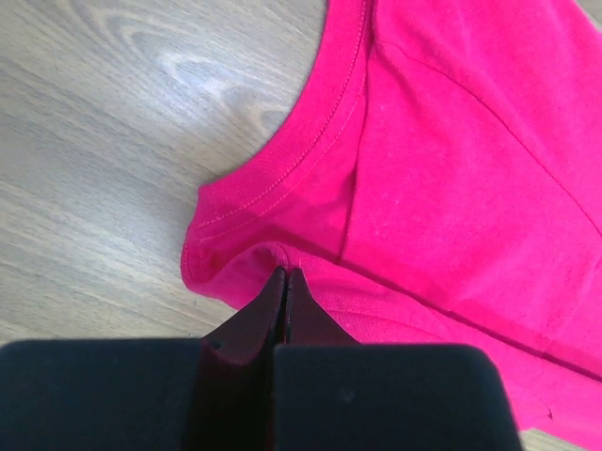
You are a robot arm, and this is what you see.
<question>What's the additional depth of the spot at x=509, y=262 compared with the spot at x=294, y=101? Use a full sentence.</question>
<answer>Relative to the camera, the spot at x=509, y=262 is deeper than the spot at x=294, y=101 by 1.7 in.</answer>
<question>How far into the scene is the spot at x=39, y=156, counting from the camera? Use a full sentence.</question>
<answer>The depth of the spot at x=39, y=156 is 6.7 in.</answer>
<question>The spot at x=123, y=39 — depth? Use a full sentence.</question>
<answer>The spot at x=123, y=39 lies at roughly 6.5 in from the camera.</answer>
<question>Is the distance from the camera to the spot at x=166, y=71 smaller than the distance from the camera to the spot at x=548, y=270?</question>
<answer>Yes</answer>
<question>Not the pixel distance, the real one: how far is the spot at x=294, y=101 from the spot at x=123, y=39? Use a full sentence.</question>
<answer>A string stretched from the spot at x=294, y=101 to the spot at x=123, y=39 would measure 3.3 in.</answer>
